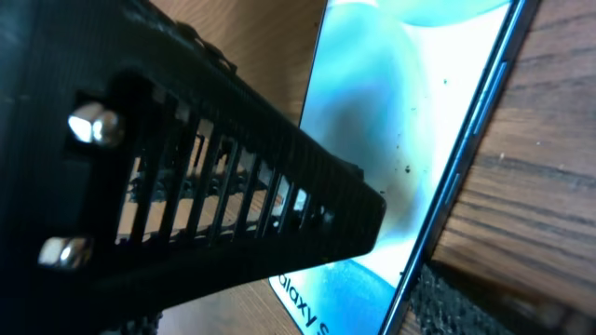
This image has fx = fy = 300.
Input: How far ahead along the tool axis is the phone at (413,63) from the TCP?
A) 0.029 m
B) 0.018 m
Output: A) 0.029 m
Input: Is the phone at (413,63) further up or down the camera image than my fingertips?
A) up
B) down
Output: A) up
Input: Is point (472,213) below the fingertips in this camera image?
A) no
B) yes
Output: A) no
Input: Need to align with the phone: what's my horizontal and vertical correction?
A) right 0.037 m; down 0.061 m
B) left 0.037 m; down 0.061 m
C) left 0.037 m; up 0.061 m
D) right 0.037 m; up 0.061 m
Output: D) right 0.037 m; up 0.061 m
